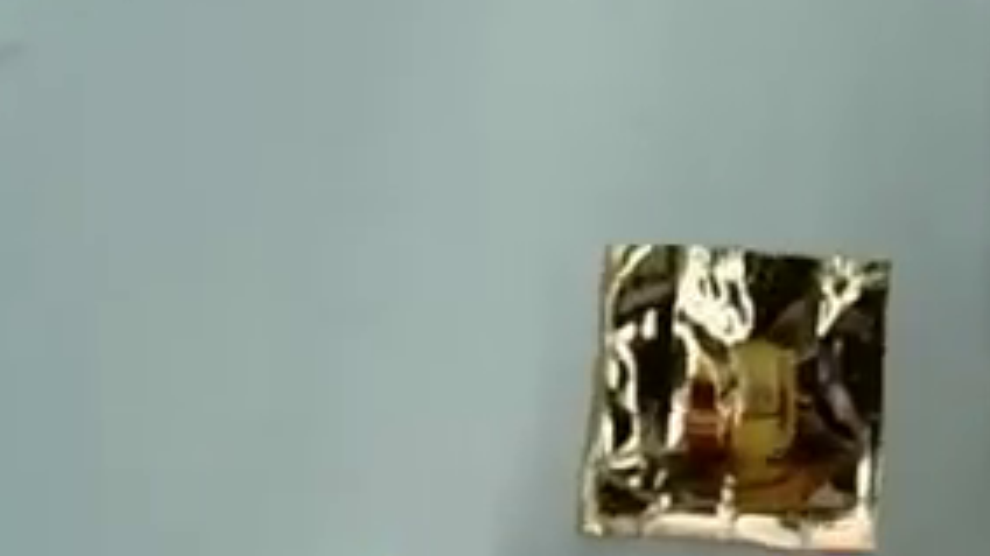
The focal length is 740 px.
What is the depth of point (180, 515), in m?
0.166
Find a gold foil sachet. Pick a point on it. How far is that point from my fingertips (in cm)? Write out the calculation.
Where the fingertips would meet: at (544, 553), depth ≈ 12.4 cm
Gold foil sachet: at (739, 365), depth ≈ 15.4 cm
Ahead = object depth - fingertip depth = 15.4 - 12.4 = 3.0 cm
Right of the fingertips ≈ 4.1 cm
Down from the fingertips ≈ -3.0 cm
Straight-line distance = √(ahead² + right² + down²) = √(3.0² + 4.1² + (-3.0)²) = 5.9 cm
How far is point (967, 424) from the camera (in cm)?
14.2
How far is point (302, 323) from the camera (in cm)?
17.3
